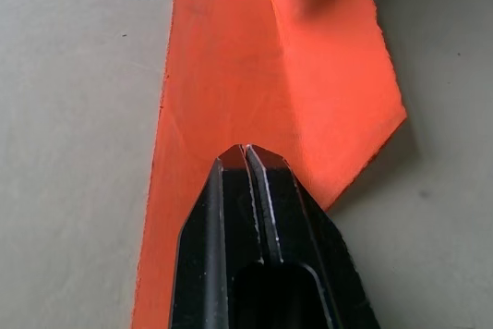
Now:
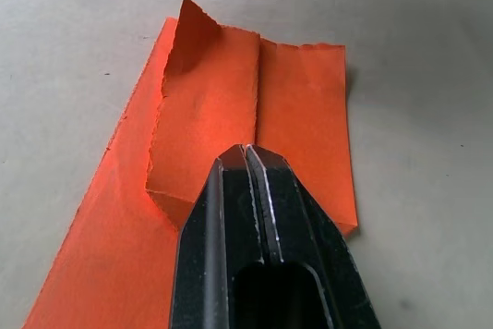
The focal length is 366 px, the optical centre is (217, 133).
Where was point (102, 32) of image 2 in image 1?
out of view
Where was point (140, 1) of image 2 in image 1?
out of view
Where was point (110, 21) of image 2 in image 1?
out of view
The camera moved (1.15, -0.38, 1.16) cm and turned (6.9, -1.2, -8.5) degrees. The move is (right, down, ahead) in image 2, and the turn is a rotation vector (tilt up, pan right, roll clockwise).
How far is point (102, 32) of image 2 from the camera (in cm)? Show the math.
Match in image 1: out of view, so can't triangulate
Depth by eye ≈ 13.9 cm
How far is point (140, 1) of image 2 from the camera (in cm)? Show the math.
Match in image 1: out of view, so can't triangulate
Depth by eye ≈ 15.3 cm
